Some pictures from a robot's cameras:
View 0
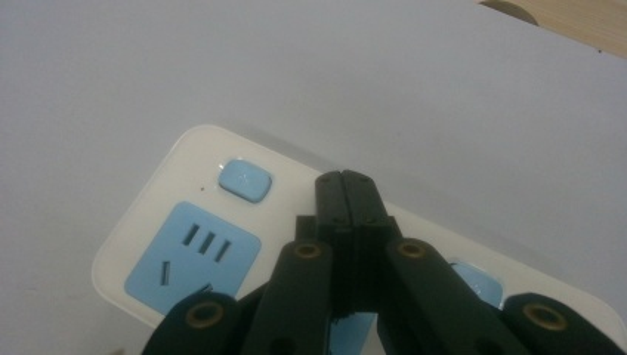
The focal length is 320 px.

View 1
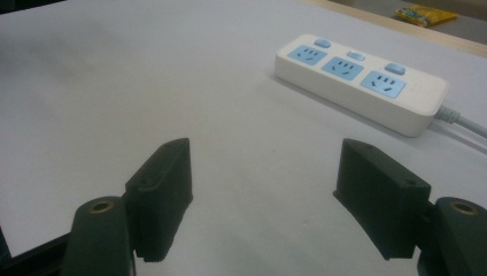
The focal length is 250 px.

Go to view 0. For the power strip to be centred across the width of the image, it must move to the right.
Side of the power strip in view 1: right.
